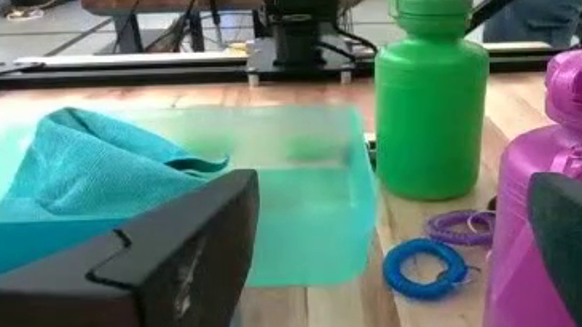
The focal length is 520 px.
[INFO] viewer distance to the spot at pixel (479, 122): 15.8 inches
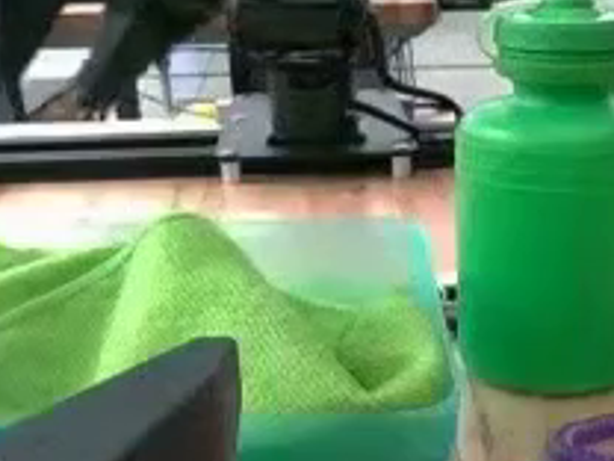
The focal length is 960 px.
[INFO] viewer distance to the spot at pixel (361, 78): 30.1 inches
